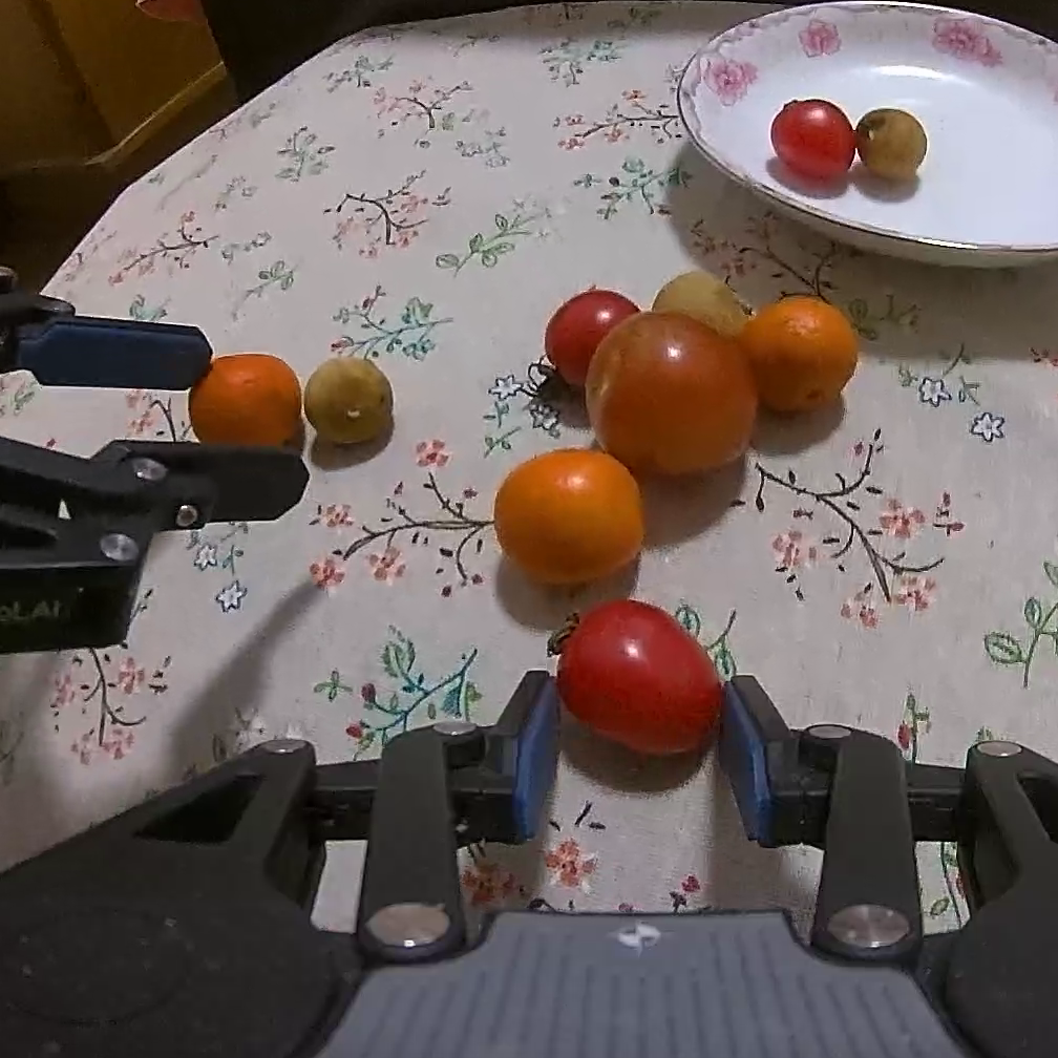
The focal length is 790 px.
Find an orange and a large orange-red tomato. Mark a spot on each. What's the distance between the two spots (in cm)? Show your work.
Orange: pixel (568, 514), depth ~ 16.6 cm
Large orange-red tomato: pixel (672, 392), depth ~ 17.0 cm
Difference in the image plane ~ 3.5 cm
Depth difference = 17.0 - 16.6 = 0.4 cm
Distance = sqrt(difference in the image plane**2 + depth difference**2) = sqrt(3.5**2 + 0.4**2) = 3.5 cm
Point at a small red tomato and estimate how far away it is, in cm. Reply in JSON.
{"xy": [809, 141], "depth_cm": 23.3}
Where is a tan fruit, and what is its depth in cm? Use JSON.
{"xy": [889, 141], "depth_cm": 22.6}
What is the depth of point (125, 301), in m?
0.28
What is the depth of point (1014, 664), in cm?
16.0
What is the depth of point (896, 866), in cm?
6.4
